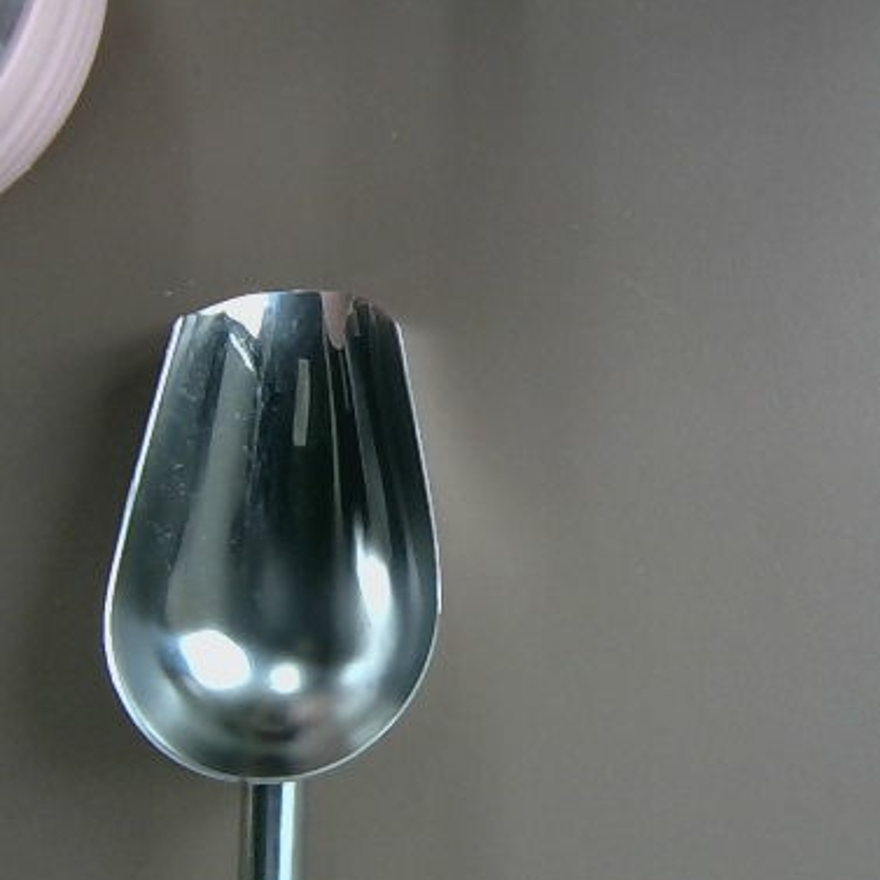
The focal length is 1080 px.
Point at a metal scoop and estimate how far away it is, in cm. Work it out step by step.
Location: (271, 608)
Edge pixels: (108, 604), (424, 667)
Size in the image = sqrt((424 - 108)**2 + (667 - 604)**2) = 322 px
Physical size ~ 9.4 cm
Distance from the camera = focal length * physical size / size in the image = 1080 * 9.4 / 322 = 31.5 cm
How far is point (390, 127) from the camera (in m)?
0.349
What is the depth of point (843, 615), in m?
0.345
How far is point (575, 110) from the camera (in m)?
0.347
